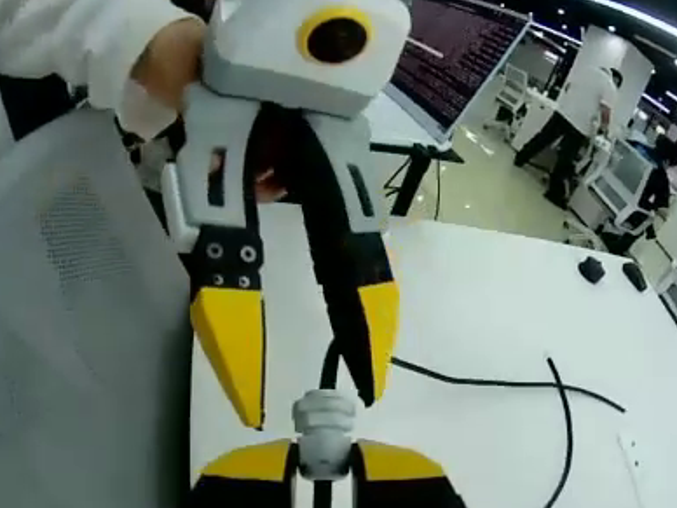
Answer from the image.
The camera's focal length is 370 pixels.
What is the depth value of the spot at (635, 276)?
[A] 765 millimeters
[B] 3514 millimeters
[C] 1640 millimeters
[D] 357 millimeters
A
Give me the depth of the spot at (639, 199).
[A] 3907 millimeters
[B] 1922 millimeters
B
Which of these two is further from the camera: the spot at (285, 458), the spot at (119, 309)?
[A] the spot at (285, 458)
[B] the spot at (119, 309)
B
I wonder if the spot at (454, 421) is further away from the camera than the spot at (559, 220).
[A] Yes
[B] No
B
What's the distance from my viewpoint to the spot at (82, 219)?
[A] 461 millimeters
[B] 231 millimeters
B
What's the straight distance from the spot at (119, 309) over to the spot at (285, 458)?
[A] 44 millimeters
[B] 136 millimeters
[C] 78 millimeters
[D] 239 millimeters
D
